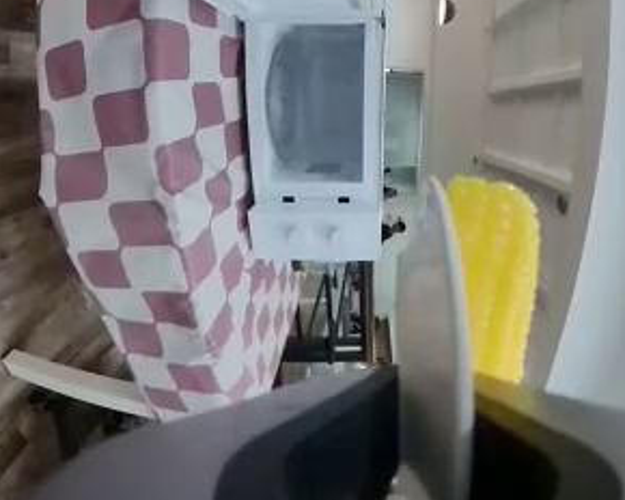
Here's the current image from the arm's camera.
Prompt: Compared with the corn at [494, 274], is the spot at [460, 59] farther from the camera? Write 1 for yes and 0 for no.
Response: 1

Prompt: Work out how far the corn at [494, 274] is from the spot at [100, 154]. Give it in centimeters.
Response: The distance of the corn at [494, 274] from the spot at [100, 154] is about 47.7 centimeters.

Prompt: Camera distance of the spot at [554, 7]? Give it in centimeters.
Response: The spot at [554, 7] lies at roughly 251.2 centimeters from the camera.

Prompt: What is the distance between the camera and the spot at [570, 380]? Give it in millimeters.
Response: Along the camera's viewing axis, the spot at [570, 380] is 1796 millimeters out.

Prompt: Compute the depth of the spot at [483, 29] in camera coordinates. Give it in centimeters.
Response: The z-distance from the camera to the spot at [483, 29] is 404.4 centimeters.

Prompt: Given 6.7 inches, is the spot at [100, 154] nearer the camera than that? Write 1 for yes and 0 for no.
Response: 0

